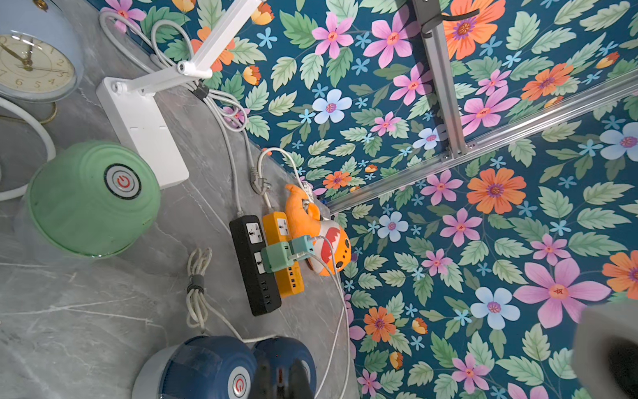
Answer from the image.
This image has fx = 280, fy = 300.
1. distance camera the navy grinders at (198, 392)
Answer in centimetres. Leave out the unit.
20.6
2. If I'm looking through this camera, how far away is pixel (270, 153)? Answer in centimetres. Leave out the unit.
69.3
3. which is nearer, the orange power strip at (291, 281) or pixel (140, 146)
pixel (140, 146)
